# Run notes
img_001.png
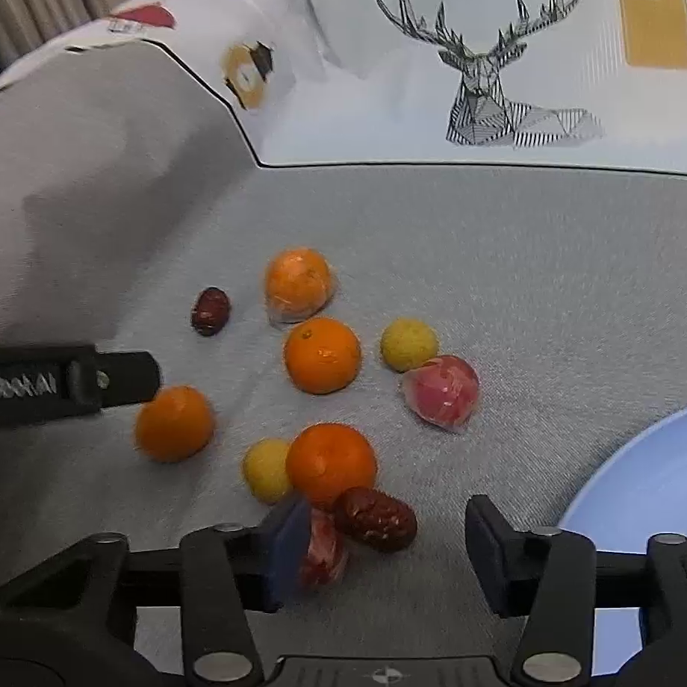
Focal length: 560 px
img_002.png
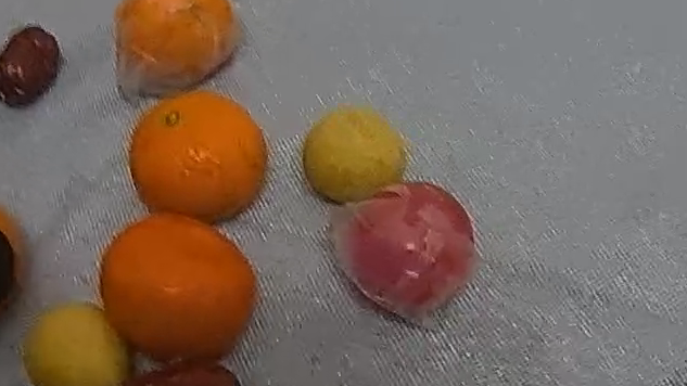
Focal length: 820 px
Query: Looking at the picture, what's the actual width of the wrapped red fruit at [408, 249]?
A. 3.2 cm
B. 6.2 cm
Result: A
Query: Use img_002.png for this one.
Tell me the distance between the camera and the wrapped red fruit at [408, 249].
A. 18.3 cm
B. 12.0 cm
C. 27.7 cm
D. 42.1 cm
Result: A
